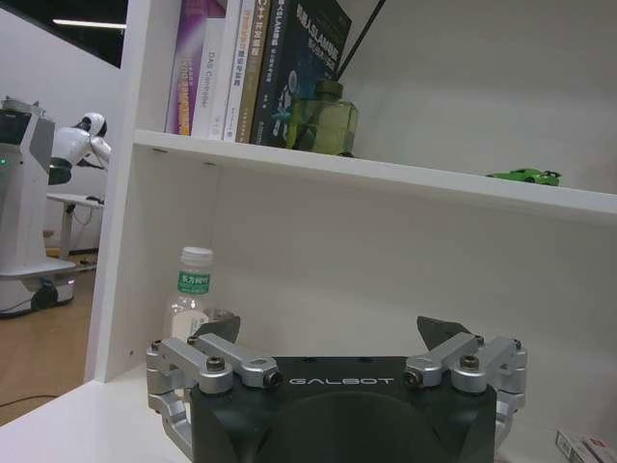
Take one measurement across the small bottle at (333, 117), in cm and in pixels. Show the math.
Physical size ≈ 9.5 cm
Endpoints: (291, 112), (357, 121)
Size in the image = √((357 - 291)² + (121 - 112)²) = 67 px
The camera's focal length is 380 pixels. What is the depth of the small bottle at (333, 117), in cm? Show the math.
Distance from the camera = focal length · physical size / size in the image = 380 · 9.5 / 67 = 53.9 cm
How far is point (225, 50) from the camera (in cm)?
49.9
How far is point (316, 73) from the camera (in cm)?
58.2
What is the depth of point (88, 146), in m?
2.724
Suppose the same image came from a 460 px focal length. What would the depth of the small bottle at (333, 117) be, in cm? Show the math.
Distance from the camera = focal length · physical size / size in the image = 460 · 9.5 / 67 = 65.2 cm
